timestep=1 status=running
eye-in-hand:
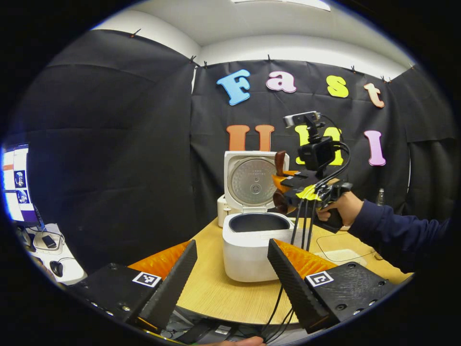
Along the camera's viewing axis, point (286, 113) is 0.86 meters out.
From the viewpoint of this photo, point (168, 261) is 0.09 meters away.
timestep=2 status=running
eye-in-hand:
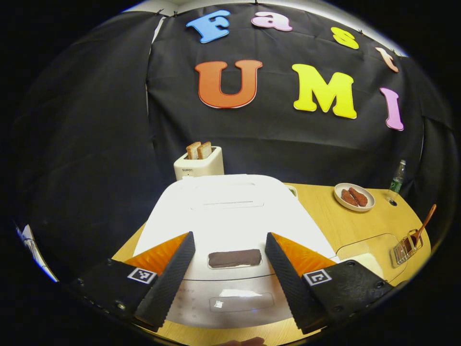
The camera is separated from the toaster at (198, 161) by 0.43 meters.
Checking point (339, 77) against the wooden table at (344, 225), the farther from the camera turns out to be point (339, 77).
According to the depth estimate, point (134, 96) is 0.51 meters from the camera.
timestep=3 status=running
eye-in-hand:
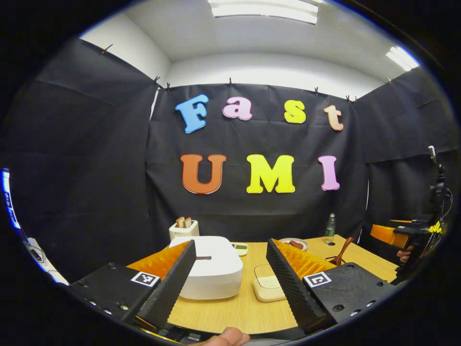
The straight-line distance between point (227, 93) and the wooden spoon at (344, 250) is 1.26 meters.
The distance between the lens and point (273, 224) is 0.93 meters.
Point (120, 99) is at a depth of 0.66 meters.
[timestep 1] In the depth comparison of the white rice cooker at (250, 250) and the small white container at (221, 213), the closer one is the white rice cooker.
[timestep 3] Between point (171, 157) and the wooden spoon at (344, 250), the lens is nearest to the wooden spoon at (344, 250).
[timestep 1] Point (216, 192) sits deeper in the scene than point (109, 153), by 0.44 meters.
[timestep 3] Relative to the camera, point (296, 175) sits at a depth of 0.96 meters.
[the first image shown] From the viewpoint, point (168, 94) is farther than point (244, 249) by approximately 0.50 meters.
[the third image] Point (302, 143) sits 0.97 meters from the camera.
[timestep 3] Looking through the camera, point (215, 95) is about 1.01 meters away.
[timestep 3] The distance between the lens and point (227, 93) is 1.01 meters.
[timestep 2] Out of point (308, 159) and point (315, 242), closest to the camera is point (315, 242).
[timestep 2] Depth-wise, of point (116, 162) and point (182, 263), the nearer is point (182, 263).
